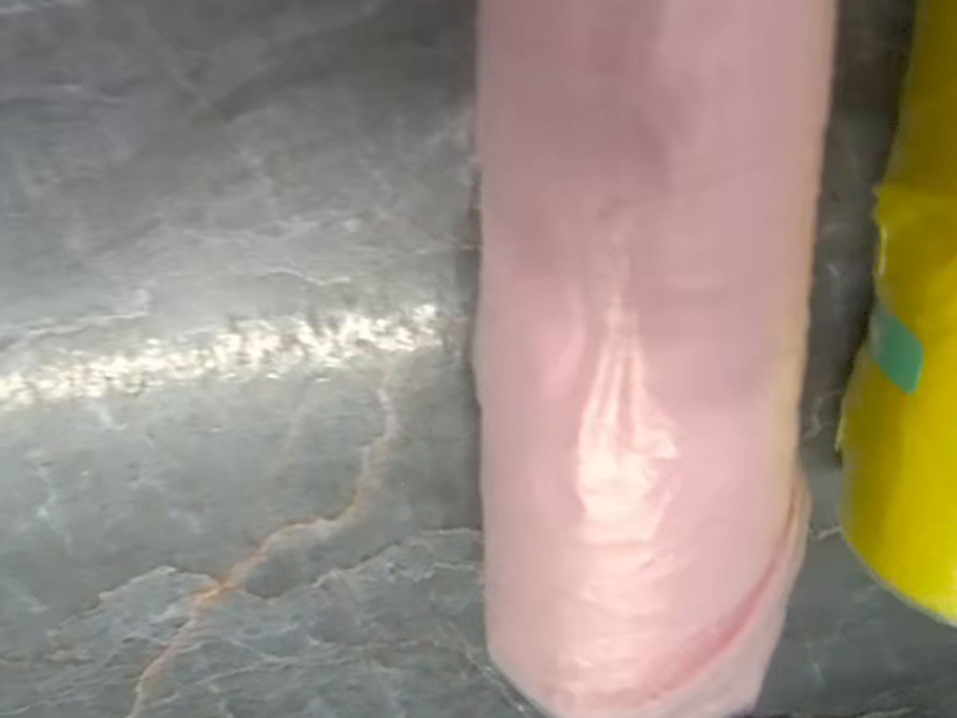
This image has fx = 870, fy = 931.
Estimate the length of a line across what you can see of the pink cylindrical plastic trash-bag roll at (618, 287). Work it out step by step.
Physical size: about 4.8 cm
Edges: (480, 279), (807, 299)
Size in pixels = sqrt((807 - 480)^2 + (299 - 279)^2) = 328 px
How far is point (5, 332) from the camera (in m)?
0.17
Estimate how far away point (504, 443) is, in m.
0.15
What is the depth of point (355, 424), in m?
0.18
